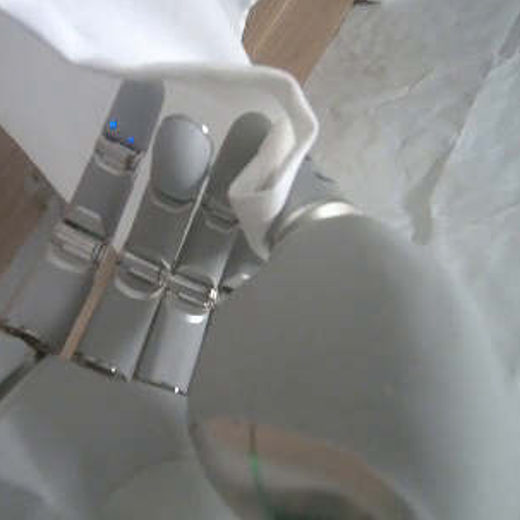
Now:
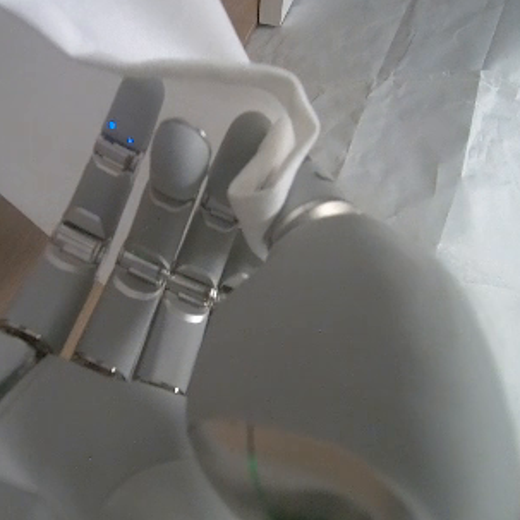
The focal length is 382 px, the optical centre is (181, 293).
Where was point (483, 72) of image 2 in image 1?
out of view
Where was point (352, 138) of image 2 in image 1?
[465, 120]
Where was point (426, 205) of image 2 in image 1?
out of view
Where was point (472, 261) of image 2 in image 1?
out of view
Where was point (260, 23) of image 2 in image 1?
out of view
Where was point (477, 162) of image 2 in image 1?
out of view
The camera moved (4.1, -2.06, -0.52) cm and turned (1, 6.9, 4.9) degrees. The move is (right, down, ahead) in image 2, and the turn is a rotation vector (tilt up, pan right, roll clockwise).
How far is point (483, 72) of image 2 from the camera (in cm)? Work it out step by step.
In image 1: out of view, so can't triangulate
Depth by eye ≈ 48.1 cm
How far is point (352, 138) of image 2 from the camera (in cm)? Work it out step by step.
In image 1: (465, 120)
Lens distortion: small, but non-square pixels can throw off triangulation
Depth by eye ≈ 51.2 cm
